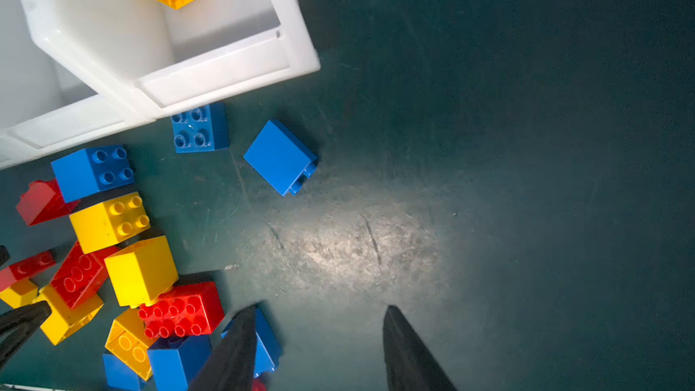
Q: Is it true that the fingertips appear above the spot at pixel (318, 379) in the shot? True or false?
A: True.
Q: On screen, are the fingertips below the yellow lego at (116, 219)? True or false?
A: True.
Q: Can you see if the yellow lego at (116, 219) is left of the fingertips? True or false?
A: true
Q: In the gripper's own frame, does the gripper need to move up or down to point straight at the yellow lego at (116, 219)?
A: In gripper coordinates, pointing straight at the yellow lego at (116, 219) requires the gripper to move down.
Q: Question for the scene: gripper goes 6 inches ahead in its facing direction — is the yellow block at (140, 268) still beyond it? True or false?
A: false
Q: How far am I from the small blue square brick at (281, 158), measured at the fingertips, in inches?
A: Close to 4.3 inches.
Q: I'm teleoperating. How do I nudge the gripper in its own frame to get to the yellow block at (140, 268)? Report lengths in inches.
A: It's 5.1 inches to the left, 2.7 inches down and 3.7 inches forward.
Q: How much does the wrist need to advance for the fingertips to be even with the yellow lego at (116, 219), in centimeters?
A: Around 11.2 centimeters to go.
